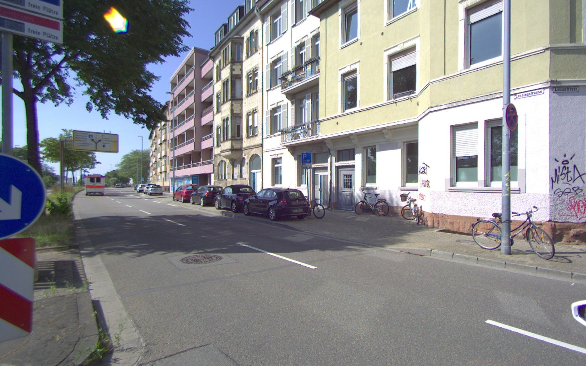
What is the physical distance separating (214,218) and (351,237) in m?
6.93

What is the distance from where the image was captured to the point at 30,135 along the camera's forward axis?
11967 millimetres

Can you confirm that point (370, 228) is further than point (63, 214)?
No

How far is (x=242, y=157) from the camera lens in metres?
27.1

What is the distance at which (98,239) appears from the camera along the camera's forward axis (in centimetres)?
835

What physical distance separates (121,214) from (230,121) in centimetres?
1409

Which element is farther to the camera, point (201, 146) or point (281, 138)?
point (201, 146)

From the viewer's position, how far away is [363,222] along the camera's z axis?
11.9 meters

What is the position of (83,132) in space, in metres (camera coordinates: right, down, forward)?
(-24.23, -5.78, 34.39)

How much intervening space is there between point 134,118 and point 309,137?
30.2 ft

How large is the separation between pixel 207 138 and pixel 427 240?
97.1 ft

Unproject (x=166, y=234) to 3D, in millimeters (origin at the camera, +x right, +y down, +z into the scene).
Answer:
(-3924, 1451, 9139)

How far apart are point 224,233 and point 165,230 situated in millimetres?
2164

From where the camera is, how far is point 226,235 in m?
9.24

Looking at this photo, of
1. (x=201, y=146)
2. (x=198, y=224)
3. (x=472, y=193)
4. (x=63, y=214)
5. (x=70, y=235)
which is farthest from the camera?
(x=201, y=146)

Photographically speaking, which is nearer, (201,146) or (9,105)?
(9,105)

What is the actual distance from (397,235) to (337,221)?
3.31m

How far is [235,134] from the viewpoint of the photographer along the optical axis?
89.1 ft

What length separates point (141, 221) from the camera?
12.2m

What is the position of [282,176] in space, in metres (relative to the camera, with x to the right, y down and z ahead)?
(-0.92, -0.60, 21.55)

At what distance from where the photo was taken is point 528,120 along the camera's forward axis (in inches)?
331

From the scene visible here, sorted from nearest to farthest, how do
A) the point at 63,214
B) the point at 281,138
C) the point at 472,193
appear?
the point at 472,193
the point at 63,214
the point at 281,138

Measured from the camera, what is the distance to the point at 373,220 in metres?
12.1
